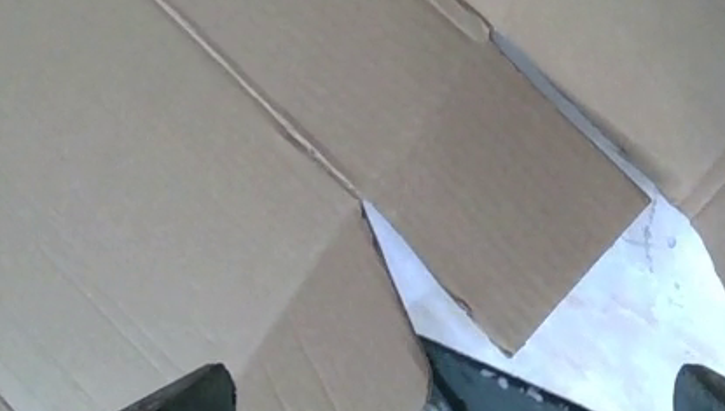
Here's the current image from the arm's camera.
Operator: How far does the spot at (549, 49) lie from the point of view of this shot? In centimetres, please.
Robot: Estimated at 16.8 cm.
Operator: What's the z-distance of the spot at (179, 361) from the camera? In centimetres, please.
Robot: Close to 25.7 cm.
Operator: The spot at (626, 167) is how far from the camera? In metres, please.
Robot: I'd say 0.169 m.
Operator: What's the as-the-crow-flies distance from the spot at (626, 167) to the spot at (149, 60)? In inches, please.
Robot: Roughly 5.8 in.
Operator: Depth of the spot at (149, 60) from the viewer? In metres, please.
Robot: About 0.244 m.
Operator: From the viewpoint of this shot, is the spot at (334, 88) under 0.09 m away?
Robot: No
